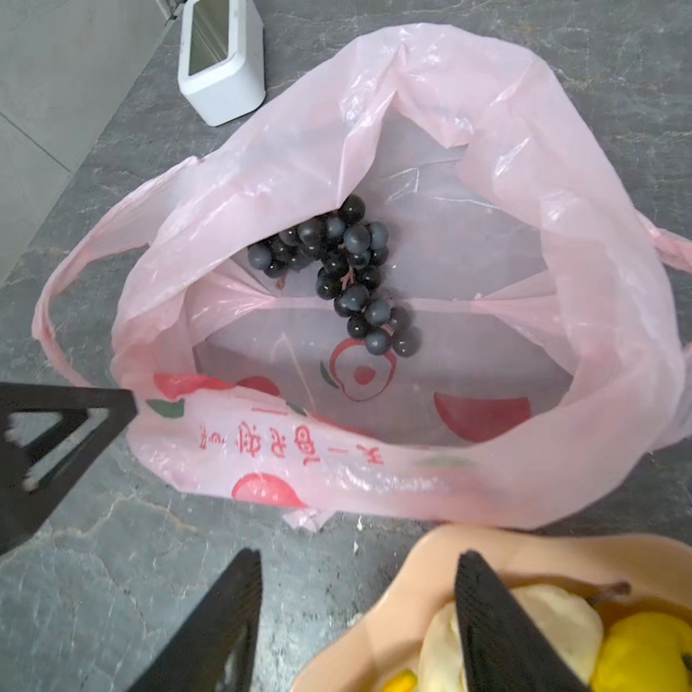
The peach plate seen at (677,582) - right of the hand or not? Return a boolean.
true

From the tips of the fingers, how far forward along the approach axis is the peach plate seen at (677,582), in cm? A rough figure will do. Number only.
4

